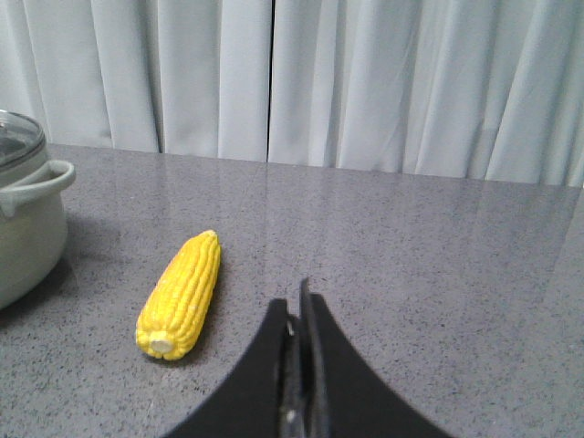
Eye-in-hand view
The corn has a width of two inches.
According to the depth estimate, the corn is fifteen inches from the camera.
